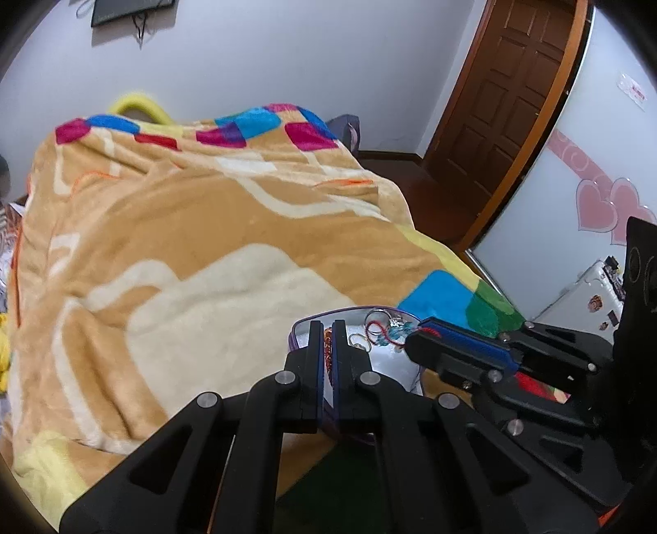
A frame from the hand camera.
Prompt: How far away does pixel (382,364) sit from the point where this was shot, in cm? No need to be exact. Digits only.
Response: 15

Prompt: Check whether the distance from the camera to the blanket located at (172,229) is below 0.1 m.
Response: No

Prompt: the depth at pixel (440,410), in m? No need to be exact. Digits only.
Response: 0.06

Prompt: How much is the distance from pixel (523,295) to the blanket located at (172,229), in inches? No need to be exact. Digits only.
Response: 50

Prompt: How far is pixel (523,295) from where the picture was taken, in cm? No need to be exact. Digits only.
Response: 91

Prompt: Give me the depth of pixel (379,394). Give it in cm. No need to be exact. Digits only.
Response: 7

